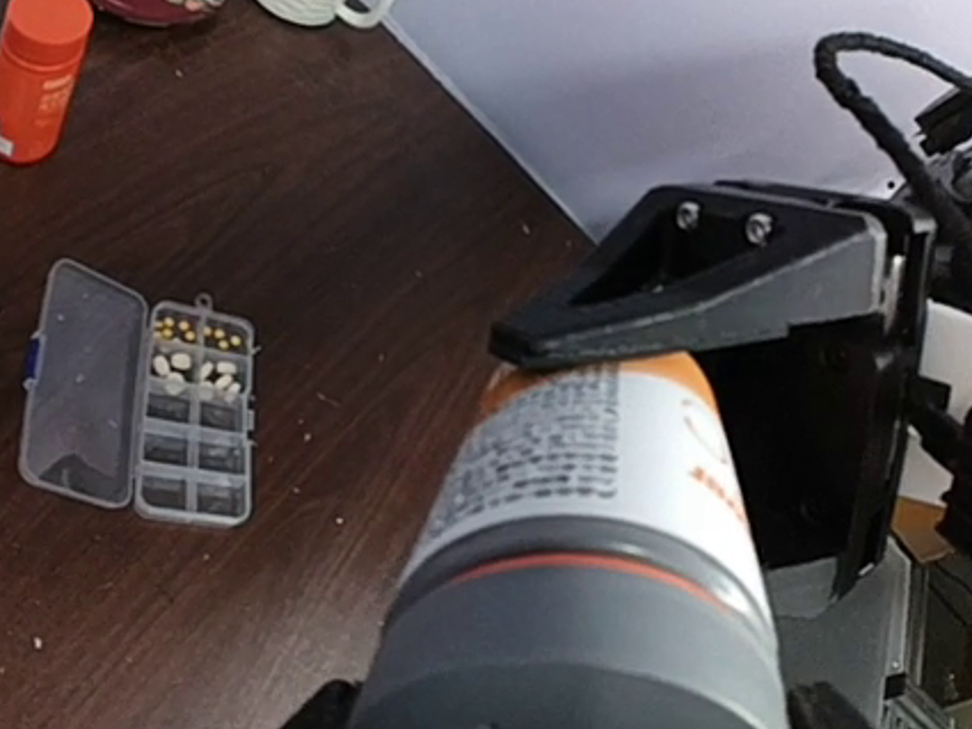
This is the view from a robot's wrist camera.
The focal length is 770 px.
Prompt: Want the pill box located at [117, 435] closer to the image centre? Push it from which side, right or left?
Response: left

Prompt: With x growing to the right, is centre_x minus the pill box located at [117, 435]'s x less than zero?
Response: no

